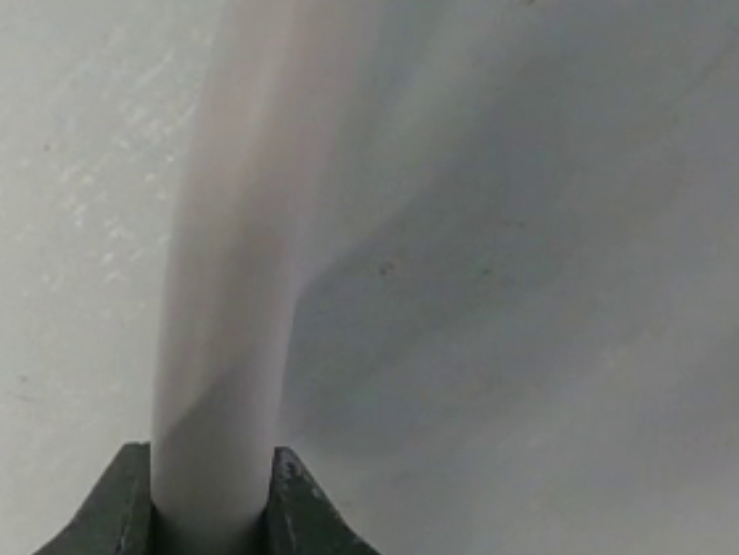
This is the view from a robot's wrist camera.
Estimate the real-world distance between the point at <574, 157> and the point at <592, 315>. 2.3cm
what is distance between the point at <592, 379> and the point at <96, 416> 7.5cm
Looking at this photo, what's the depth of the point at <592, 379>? 15.4cm
